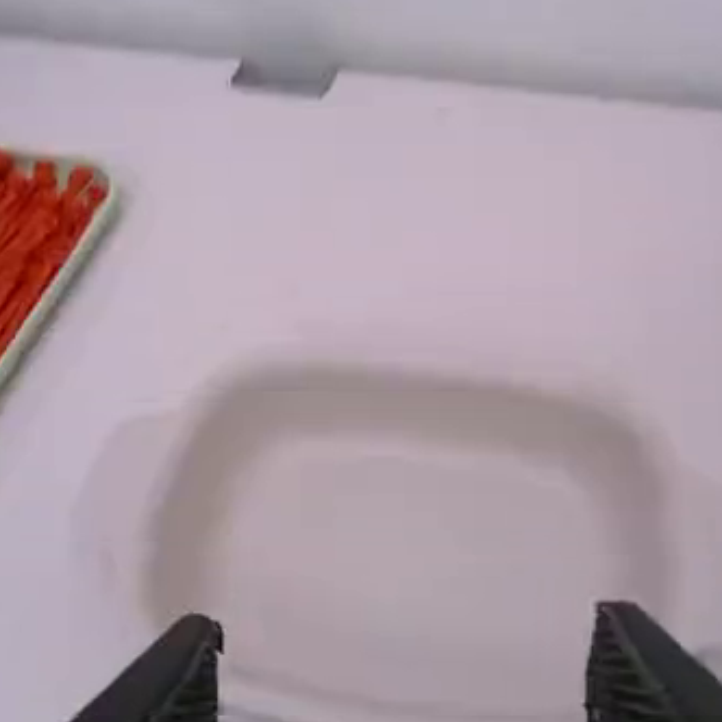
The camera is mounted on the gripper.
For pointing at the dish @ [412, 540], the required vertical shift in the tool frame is down.
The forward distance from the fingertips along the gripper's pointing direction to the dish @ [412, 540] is 19.8 centimeters.
